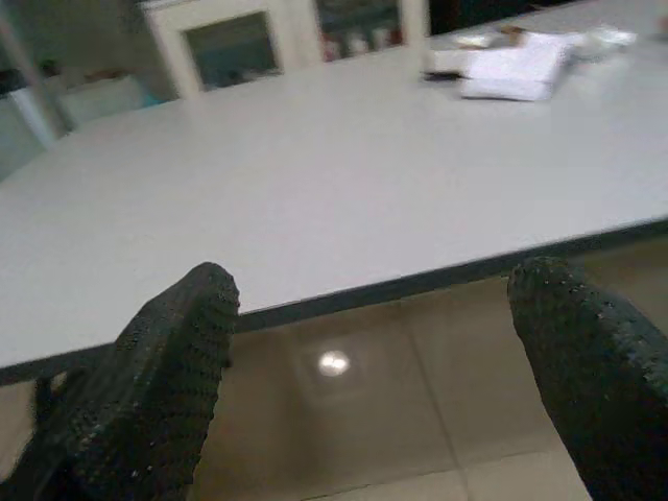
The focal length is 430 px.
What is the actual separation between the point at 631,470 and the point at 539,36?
0.622 m

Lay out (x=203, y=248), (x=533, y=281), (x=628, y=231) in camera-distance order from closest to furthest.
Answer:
(x=533, y=281), (x=628, y=231), (x=203, y=248)

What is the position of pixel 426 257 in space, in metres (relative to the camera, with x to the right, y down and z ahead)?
(0.058, 0.003, 0.272)

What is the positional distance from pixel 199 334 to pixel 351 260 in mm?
210

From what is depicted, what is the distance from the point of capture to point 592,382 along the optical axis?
0.069 metres

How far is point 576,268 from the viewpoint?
87mm

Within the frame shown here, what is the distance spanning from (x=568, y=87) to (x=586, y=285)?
1.580 feet

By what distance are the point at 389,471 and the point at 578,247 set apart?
78.0 centimetres

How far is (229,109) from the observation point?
70.2cm

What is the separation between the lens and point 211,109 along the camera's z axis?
28.30 inches

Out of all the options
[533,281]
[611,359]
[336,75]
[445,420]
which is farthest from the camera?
[445,420]

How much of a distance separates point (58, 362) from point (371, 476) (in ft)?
2.542

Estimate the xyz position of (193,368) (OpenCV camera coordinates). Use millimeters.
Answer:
(-25, 20, 75)

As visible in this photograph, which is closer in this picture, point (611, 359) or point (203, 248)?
point (611, 359)

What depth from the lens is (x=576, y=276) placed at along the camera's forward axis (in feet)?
0.274

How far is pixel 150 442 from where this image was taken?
6.1 centimetres

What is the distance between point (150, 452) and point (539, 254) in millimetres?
251

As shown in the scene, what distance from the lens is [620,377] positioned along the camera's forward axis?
6.3cm

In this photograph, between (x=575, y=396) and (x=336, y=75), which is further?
(x=336, y=75)

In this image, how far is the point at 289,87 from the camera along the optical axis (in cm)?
72.8

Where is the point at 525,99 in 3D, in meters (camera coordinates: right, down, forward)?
(0.207, -0.167, 0.458)

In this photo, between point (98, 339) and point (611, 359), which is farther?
point (98, 339)

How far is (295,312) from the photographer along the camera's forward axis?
26.6 centimetres
